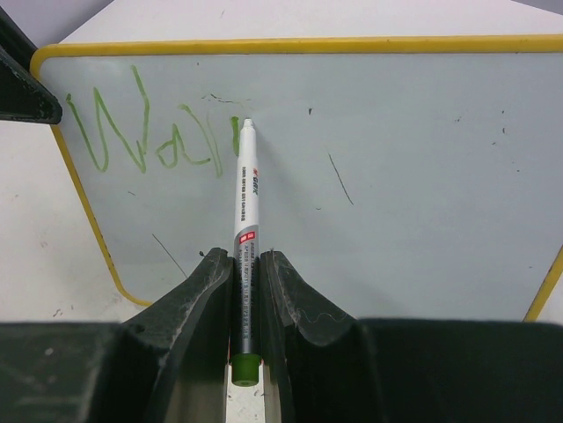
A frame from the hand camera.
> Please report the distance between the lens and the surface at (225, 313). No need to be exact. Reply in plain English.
The distance between the lens and the surface at (225, 313) is 4 in.
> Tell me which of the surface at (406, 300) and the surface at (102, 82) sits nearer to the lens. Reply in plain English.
Comparing the surface at (406, 300) and the surface at (102, 82), the smaller distance from the camera belongs to the surface at (102, 82).
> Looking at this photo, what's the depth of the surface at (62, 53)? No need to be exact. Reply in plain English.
Measured from the camera, the surface at (62, 53) is 8 in away.
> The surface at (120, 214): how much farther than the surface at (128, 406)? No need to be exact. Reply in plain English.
From the viewpoint, the surface at (120, 214) is farther than the surface at (128, 406) by approximately 9 in.
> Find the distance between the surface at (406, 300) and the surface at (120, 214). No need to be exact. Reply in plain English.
Measured in 3D, the distance from the surface at (406, 300) to the surface at (120, 214) is 8 in.
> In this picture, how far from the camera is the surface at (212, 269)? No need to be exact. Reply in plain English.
The surface at (212, 269) has a depth from the camera of 5 in.
